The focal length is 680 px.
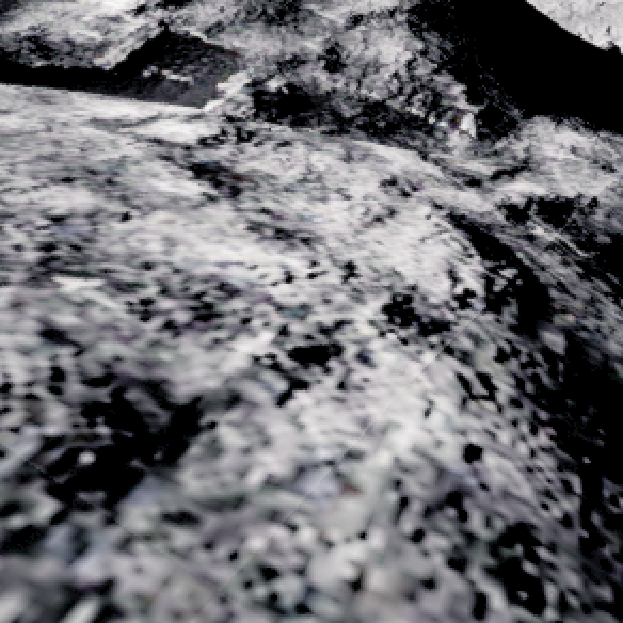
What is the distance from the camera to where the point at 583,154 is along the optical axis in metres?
3.26

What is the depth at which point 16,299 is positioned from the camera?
3.74 feet

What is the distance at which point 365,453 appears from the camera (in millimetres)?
965

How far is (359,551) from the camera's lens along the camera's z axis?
80 cm

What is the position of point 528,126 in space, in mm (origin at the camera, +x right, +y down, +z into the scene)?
(1052, -851, 3560)

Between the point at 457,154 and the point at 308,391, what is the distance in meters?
2.35

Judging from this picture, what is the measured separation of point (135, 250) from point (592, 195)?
176 cm

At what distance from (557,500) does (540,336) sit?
52 cm

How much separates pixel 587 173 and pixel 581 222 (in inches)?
36.8

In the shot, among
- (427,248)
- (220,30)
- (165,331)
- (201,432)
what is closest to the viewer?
(201,432)

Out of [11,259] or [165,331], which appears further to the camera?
[11,259]

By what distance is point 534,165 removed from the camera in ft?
10.3

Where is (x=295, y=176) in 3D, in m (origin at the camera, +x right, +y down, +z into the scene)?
(-0.04, -0.36, 2.04)

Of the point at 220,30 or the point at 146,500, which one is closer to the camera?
the point at 146,500

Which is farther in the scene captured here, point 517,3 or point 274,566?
point 517,3

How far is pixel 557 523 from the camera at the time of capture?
94 centimetres

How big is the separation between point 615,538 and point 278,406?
54cm

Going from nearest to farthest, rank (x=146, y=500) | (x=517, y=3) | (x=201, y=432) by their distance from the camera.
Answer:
(x=146, y=500) < (x=201, y=432) < (x=517, y=3)

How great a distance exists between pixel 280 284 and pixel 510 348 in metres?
0.47

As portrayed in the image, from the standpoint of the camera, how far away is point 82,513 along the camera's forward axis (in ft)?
2.51

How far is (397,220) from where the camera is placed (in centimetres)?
186

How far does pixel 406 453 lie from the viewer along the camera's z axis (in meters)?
0.98

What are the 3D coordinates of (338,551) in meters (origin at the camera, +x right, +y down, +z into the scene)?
(0.03, 0.30, 0.80)
